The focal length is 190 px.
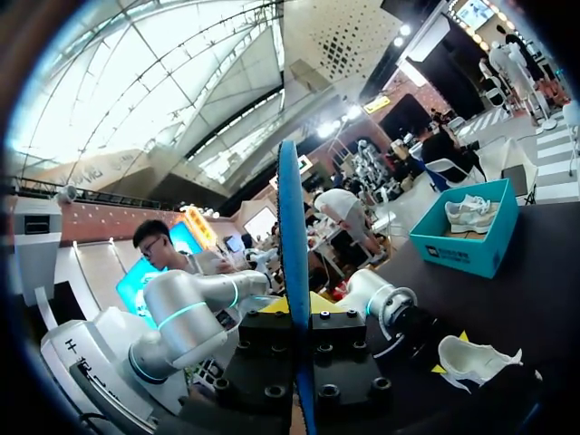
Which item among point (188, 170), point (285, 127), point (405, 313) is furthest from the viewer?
point (285, 127)

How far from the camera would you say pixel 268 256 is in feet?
10.105

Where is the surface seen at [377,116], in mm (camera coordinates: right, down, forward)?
(2460, -3538, 5285)

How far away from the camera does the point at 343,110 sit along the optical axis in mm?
5637

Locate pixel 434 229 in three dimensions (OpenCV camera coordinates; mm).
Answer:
(554, 28, 669)

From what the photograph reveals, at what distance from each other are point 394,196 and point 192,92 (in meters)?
5.646

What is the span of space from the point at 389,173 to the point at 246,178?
4.972 metres

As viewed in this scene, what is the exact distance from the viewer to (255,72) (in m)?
4.154

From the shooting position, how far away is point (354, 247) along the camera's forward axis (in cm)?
277.5

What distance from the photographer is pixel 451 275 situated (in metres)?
0.474

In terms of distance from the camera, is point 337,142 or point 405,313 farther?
point 337,142

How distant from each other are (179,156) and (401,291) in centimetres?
605.3

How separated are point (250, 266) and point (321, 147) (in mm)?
5172

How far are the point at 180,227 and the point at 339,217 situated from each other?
3.621 m

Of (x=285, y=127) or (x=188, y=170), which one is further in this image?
(x=285, y=127)

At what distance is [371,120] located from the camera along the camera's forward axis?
547.6 cm

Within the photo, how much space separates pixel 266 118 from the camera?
6057 millimetres

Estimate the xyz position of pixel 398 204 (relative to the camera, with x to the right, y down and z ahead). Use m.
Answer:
(2.091, -0.411, 3.827)

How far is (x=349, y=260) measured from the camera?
2776mm

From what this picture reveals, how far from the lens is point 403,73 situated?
4.354 meters

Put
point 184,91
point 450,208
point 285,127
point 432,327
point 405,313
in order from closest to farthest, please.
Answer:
point 432,327 < point 405,313 < point 450,208 < point 184,91 < point 285,127

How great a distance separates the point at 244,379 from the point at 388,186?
487.1cm
